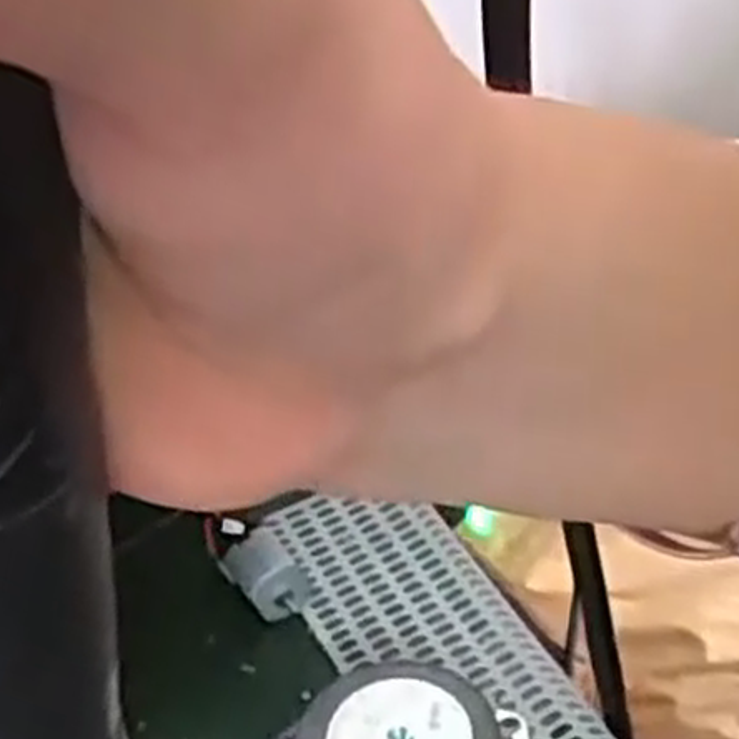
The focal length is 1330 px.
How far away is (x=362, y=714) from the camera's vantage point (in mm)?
283

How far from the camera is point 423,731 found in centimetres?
27.9

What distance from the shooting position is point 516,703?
31.5cm

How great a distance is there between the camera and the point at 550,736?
1.009 ft

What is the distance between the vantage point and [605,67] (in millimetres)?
1378

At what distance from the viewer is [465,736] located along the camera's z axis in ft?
0.904

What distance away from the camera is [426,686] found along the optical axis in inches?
11.23
